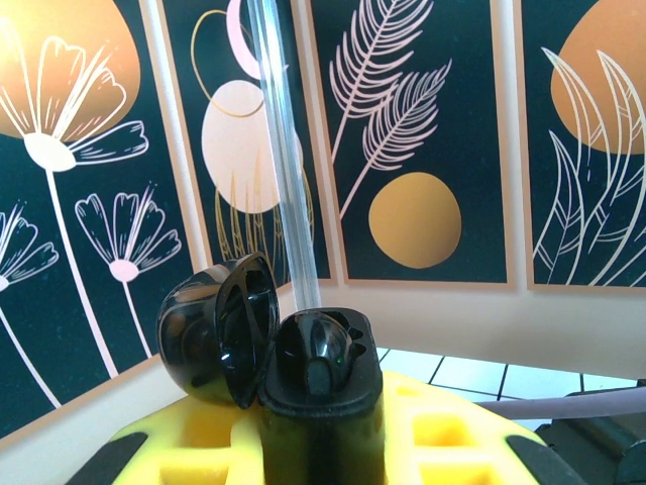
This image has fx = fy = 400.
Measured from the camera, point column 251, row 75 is 77.8 cm away.
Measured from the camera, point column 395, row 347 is 81.8 cm away.
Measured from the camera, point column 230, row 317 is 7.1 cm away.
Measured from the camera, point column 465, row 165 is 67.2 cm away.
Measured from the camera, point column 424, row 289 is 76.2 cm away.
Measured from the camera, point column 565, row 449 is 18.0 cm away.
